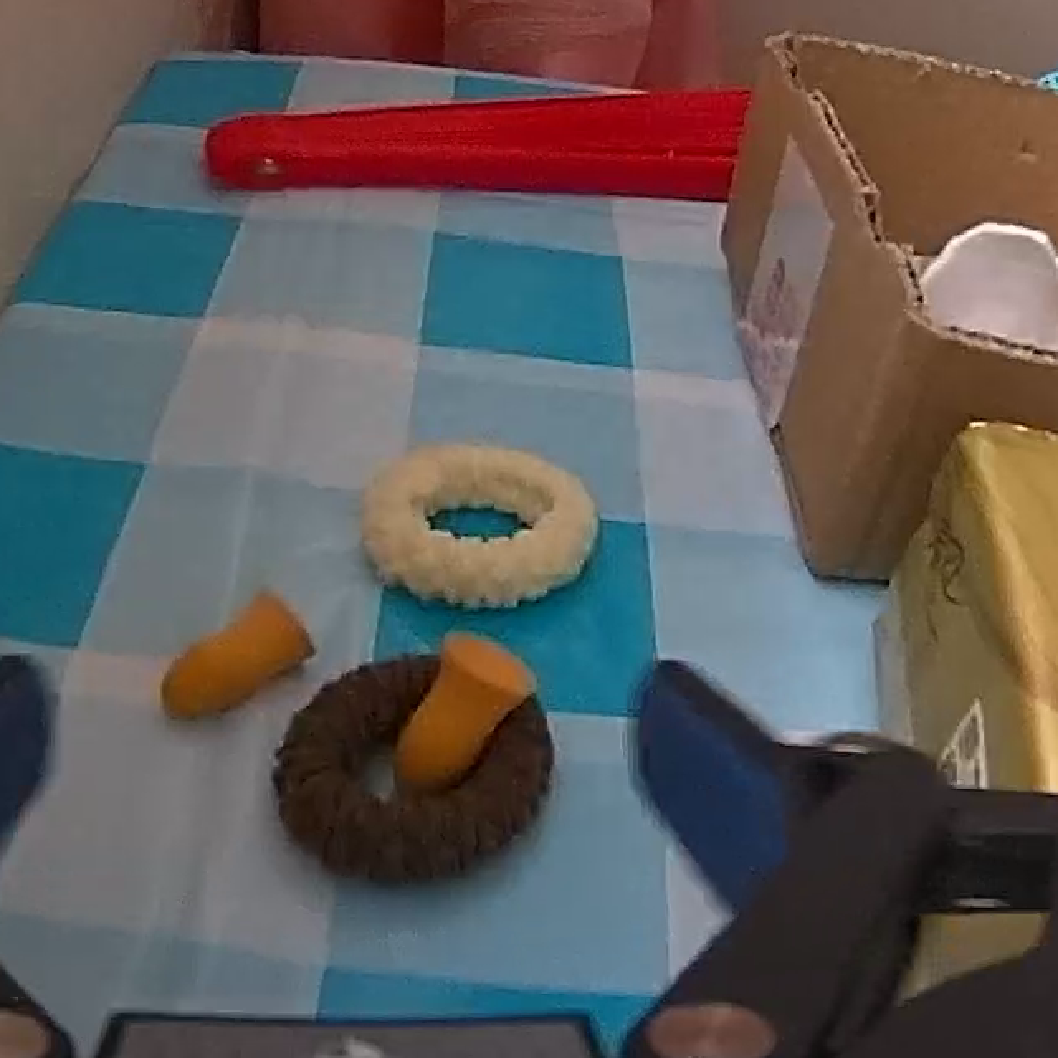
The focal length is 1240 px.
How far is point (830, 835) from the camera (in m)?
0.081
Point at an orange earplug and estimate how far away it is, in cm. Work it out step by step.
Position in the image: (453, 726)
Endpoints: (428, 792), (502, 646)
Span in the image = √((502 - 428)² + (792 - 646)²) = 164 px
Real span ≈ 2.7 cm
Distance from the camera = focal length · real span / span in the image = 1240 · 2.7 / 164 = 20.4 cm
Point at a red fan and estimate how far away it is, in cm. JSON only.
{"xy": [478, 147], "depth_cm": 37.9}
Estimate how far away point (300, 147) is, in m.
0.374
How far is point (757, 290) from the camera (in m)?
0.306
